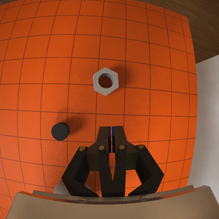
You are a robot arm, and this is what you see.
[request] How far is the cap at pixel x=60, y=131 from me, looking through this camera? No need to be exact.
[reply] Approx. 20 centimeters
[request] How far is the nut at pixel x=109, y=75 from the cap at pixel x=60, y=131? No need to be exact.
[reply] Approx. 12 centimeters
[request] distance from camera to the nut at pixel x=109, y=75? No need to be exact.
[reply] Approx. 21 centimeters
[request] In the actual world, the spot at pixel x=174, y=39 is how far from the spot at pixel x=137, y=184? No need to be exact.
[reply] Approx. 32 centimeters
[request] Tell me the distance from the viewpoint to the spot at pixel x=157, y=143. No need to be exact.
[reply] Approx. 24 centimeters
